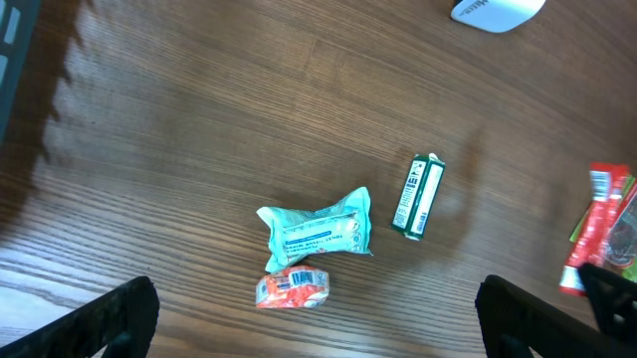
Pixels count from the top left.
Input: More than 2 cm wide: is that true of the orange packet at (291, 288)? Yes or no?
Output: yes
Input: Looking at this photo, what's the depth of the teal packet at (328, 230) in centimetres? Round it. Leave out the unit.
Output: 34
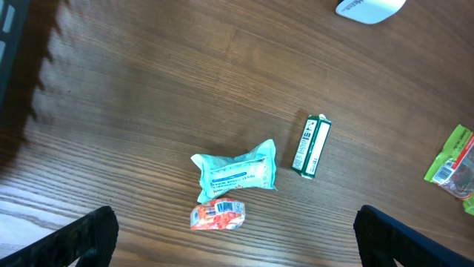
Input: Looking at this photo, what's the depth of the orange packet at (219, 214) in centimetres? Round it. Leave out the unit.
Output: 33
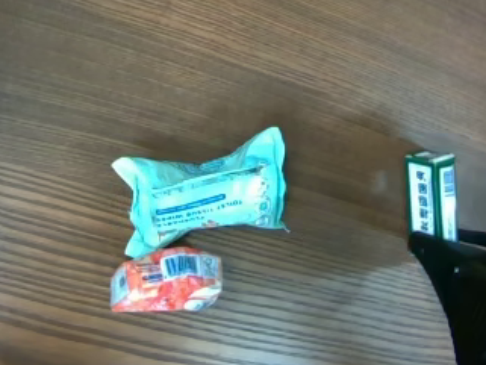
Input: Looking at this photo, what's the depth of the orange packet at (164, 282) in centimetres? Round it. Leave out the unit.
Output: 33
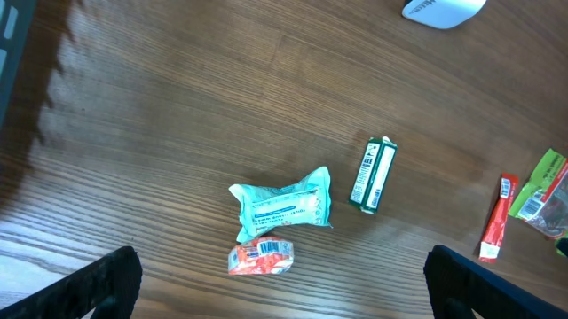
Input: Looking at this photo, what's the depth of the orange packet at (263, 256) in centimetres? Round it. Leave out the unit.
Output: 33
